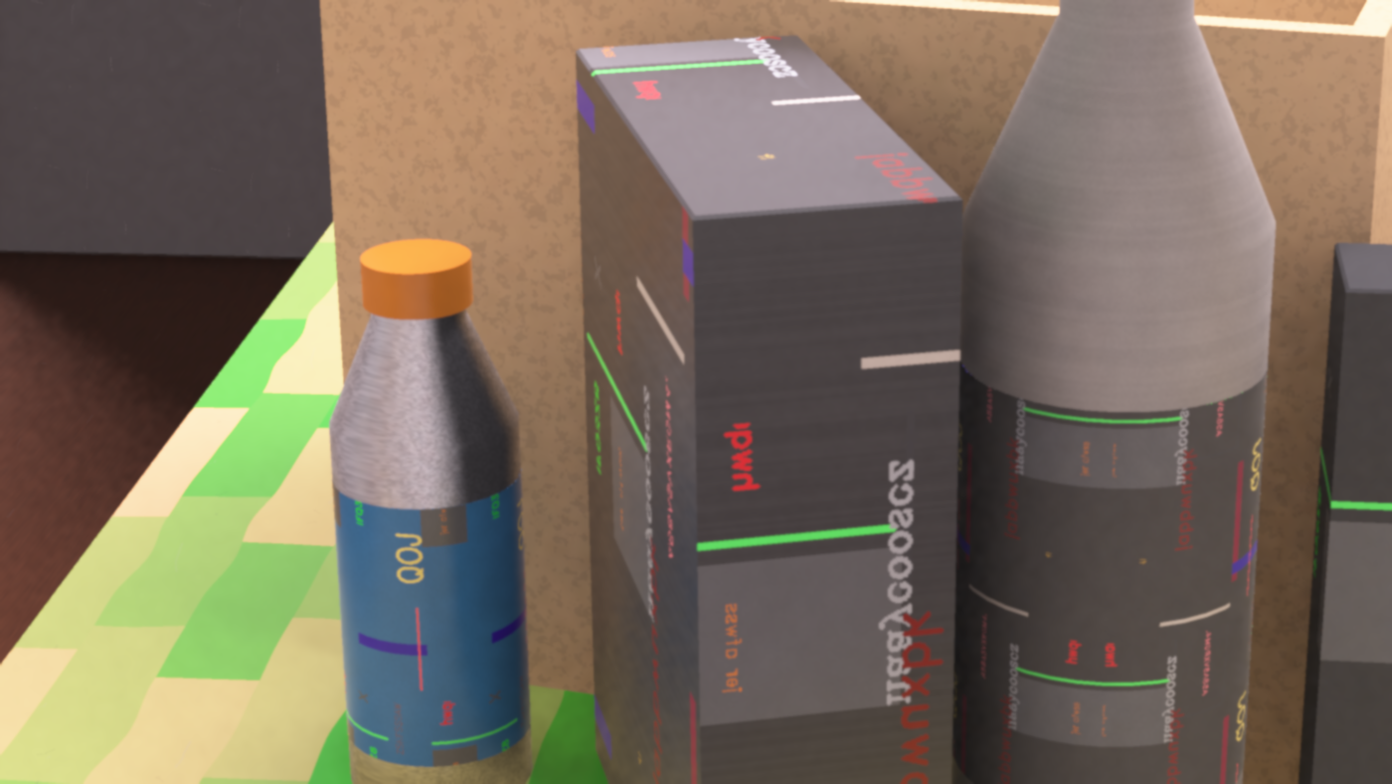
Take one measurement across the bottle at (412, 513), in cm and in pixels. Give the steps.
True span ~ 5.2 cm
Endpoints: (334, 517), (522, 509)
Apparent span = sqrt((522 - 334)**2 + (517 - 509)**2) = 188 px
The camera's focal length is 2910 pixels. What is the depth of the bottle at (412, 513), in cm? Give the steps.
Distance = focal length * true span / apparent span = 2910 * 5.2 / 188 = 80.5 cm
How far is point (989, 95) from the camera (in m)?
0.78
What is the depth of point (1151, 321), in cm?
68.1
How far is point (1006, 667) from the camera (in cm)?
72.6
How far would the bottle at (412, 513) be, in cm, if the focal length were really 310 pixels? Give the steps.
Distance = focal length * true span / apparent span = 310 * 5.2 / 188 = 8.6 cm
